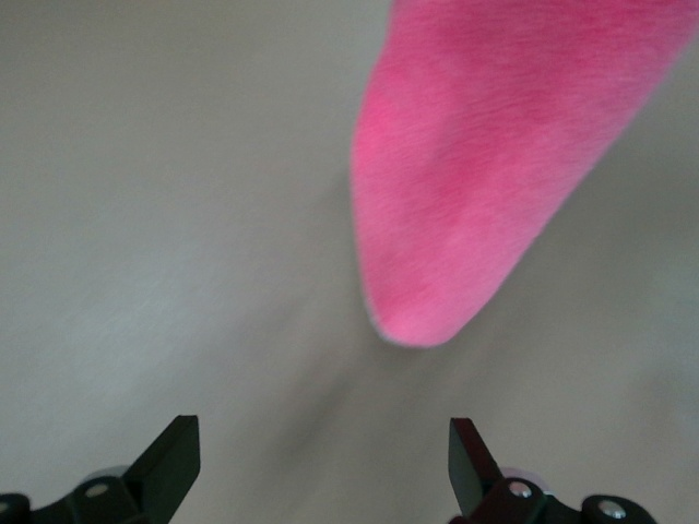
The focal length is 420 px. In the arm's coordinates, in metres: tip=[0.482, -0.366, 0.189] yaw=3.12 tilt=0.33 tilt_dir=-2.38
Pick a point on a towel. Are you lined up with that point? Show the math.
Towel: pixel (481, 186)
Spot straight below the gripper: (285, 375)
Gap right in the picture: about 0.061 m
Gap up in the picture: about 0.093 m
Picture right, in the arm's axes = (cos(yaw), sin(yaw)) = (cos(3.12), sin(3.12)) = (-1.000, 0.022)
Picture up, in the arm's axes = (-sin(yaw), cos(yaw)) = (-0.022, -1.000)
Move = gap right * picture right + gap up * picture up = 0.061 * (-1.000, 0.022) + 0.093 * (-0.022, -1.000) = (-0.063, -0.092) m
New position = tip + move = (0.482, -0.366) + (-0.063, -0.092) = (0.419, -0.458) m
Length of the move = sqrt((-0.063)^2 + (-0.092)^2) = 0.112 m
Lined up (within 0.02 m)? 0.112 >= 0.02, so no
